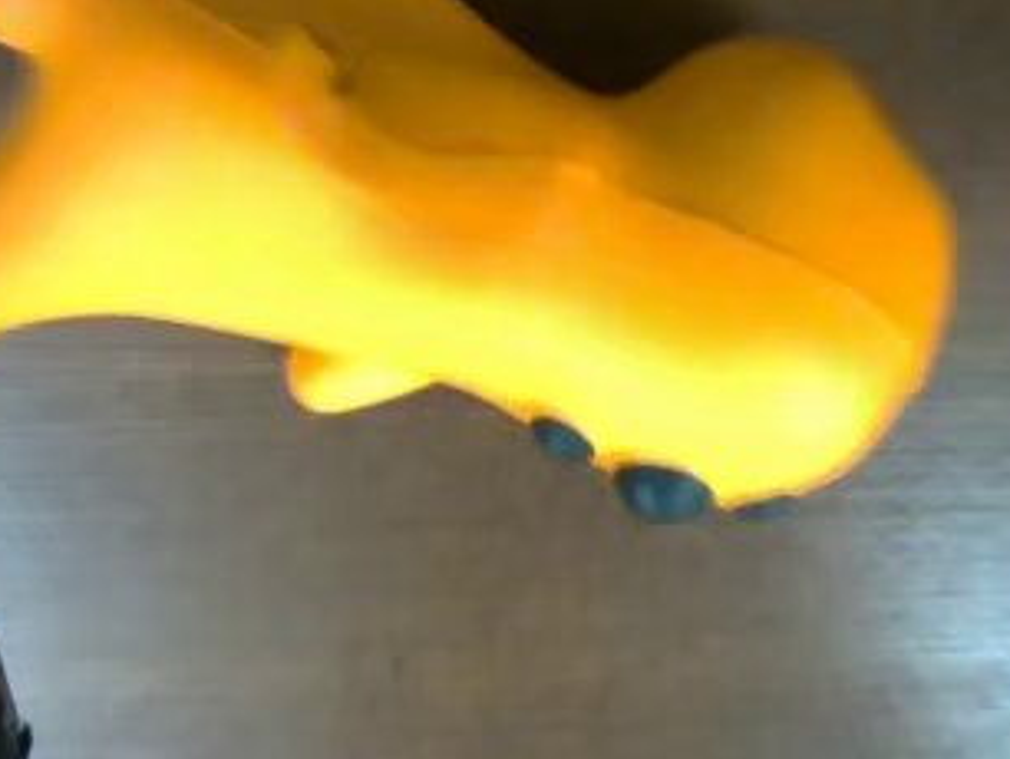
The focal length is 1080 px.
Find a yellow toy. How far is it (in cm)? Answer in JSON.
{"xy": [295, 169], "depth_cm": 12.5}
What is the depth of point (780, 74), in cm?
14.8
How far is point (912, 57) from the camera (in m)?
0.192
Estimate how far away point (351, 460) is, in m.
0.210
